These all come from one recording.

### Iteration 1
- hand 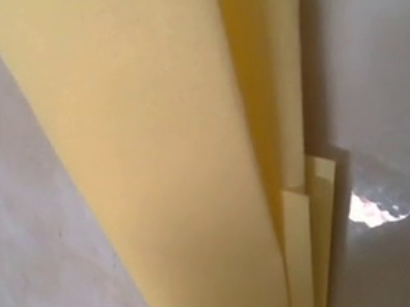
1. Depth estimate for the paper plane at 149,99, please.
73 mm
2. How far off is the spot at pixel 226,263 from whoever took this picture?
75 mm

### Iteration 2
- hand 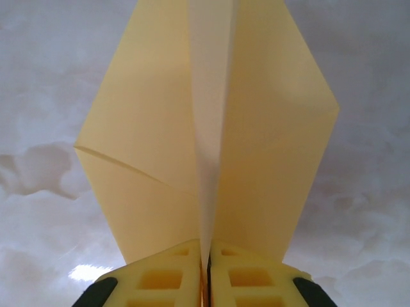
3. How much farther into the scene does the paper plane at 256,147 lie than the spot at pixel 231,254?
26 mm
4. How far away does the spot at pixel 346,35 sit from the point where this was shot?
116 mm
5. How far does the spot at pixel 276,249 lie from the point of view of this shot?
112 mm
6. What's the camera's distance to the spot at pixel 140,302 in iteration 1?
99 mm
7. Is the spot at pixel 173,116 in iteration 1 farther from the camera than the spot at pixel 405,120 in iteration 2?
no
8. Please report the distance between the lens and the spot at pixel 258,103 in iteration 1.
64 mm
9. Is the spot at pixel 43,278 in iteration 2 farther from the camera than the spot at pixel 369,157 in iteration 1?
yes
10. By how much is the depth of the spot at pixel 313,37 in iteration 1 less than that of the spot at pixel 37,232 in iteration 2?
66 mm
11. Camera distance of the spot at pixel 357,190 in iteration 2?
119 mm
